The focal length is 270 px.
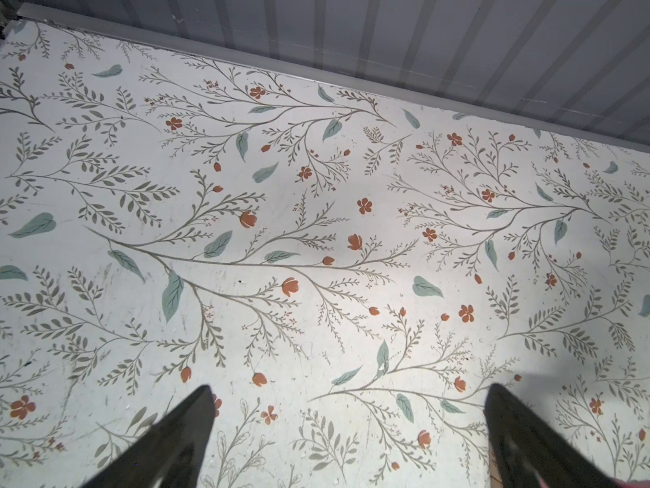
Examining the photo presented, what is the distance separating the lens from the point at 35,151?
0.282 metres

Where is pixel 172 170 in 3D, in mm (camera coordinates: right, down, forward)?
(-148, -67, 285)

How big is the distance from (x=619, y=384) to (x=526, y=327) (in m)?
0.103

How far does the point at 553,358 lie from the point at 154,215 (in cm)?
40.1

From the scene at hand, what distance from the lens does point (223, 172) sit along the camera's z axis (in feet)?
0.944

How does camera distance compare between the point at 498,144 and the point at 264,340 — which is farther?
the point at 498,144

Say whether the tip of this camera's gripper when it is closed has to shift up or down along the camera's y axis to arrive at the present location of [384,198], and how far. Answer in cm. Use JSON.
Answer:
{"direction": "up", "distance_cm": 9.6}

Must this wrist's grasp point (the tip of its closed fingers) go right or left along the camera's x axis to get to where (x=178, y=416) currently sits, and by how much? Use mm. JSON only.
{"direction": "left", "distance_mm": 49}

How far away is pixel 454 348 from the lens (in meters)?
0.246

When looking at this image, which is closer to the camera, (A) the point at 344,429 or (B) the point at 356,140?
(A) the point at 344,429

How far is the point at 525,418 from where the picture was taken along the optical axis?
0.234 feet

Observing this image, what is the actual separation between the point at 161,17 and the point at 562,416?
59.3 centimetres

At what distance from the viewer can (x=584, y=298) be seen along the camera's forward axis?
0.881ft

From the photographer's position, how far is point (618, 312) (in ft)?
0.872

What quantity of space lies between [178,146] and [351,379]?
271mm

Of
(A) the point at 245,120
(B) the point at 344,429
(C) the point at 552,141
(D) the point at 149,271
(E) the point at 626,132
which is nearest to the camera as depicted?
(B) the point at 344,429

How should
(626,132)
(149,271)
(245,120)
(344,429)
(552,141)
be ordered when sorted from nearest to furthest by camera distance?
(344,429) → (149,271) → (245,120) → (552,141) → (626,132)

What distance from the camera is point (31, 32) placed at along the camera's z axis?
0.325m

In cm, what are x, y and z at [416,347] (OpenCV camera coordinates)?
(8.5, 8.9, 24.5)

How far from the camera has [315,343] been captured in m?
0.242

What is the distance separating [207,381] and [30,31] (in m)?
0.398

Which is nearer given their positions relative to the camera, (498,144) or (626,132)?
(498,144)

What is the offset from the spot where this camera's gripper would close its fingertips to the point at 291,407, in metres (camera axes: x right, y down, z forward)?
(-0.034, 0.073, 0.132)

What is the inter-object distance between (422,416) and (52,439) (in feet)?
0.907

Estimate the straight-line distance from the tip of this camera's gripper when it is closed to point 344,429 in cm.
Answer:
15.7

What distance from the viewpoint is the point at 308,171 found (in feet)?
0.966

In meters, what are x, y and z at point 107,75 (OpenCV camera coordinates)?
(-0.230, -0.168, 0.315)
